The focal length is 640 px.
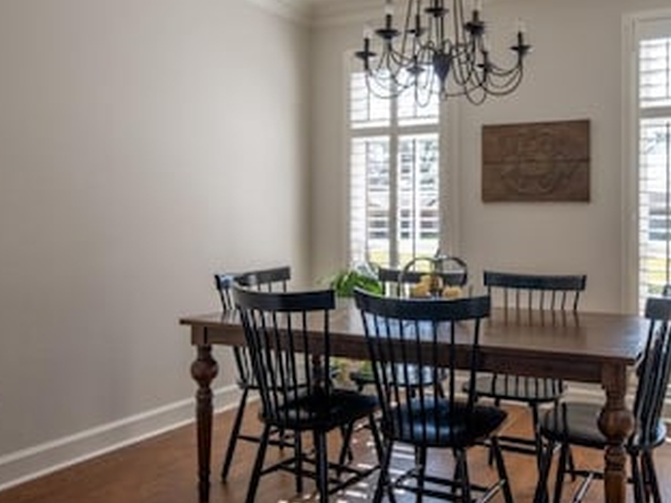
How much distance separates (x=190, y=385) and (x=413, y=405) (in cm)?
195

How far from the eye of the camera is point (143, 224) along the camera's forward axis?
152 inches

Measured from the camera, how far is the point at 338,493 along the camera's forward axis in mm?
2998

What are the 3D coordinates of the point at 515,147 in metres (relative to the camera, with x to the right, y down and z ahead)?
(1.19, -0.69, 4.09)

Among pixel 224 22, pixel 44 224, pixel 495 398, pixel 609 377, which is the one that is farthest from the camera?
pixel 224 22

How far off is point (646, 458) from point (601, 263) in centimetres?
174

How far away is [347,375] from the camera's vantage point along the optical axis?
13.6 feet

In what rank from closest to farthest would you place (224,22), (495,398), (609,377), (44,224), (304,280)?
(609,377) < (495,398) < (44,224) < (224,22) < (304,280)

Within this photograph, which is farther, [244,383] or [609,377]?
[244,383]

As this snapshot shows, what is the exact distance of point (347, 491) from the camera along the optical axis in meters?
3.01

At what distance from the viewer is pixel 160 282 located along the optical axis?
13.0 ft

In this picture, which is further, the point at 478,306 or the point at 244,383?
the point at 244,383

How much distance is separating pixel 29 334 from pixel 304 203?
220cm

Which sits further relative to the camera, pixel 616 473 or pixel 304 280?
pixel 304 280

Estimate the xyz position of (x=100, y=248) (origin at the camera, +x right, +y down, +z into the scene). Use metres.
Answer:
(-1.19, -0.03, 3.65)

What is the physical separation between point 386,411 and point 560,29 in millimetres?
2821

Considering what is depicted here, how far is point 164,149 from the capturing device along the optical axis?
3.97 m

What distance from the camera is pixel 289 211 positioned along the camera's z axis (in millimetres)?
4908

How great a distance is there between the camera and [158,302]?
3.97 meters

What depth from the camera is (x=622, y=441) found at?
6.57 ft

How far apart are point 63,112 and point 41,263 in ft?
2.45

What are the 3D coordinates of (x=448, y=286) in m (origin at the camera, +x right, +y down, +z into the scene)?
(0.57, 0.17, 3.13)

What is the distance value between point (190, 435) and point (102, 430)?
1.53 ft
